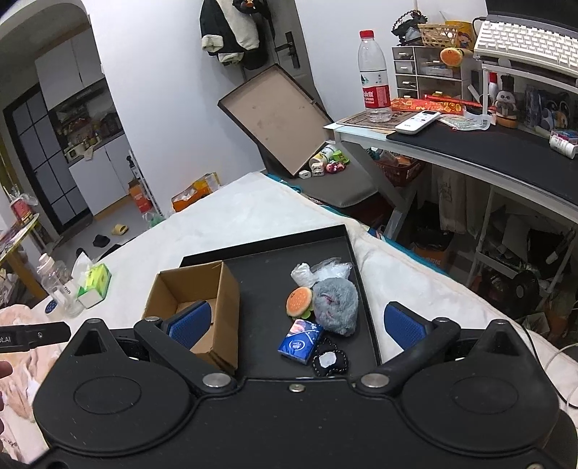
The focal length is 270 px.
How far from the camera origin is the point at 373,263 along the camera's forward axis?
0.522m

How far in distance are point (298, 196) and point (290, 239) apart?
0.734 feet

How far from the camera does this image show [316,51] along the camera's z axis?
3.350 feet

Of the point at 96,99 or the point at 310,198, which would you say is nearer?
the point at 310,198

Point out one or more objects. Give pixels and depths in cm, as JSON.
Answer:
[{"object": "red-capped bottle", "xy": [374, 83], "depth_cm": 48.9}, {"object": "small black pouch", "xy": [329, 360], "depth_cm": 37.4}]

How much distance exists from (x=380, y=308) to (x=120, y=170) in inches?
112.18

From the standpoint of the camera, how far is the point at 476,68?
0.494 meters

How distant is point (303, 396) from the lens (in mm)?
52

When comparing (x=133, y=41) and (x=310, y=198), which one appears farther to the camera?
(x=133, y=41)

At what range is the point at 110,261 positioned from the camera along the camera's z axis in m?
0.823

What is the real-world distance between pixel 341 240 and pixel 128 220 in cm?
223.8

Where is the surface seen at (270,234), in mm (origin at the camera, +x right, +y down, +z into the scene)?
(-49, 1, 699)

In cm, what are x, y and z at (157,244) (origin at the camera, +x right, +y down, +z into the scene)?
(-43.4, 3.3, 81.4)

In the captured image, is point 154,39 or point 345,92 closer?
point 345,92

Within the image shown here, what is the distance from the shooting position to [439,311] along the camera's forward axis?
39.0 centimetres

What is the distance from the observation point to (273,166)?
1.003 m

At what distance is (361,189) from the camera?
0.822 metres

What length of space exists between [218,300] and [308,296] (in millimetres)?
151
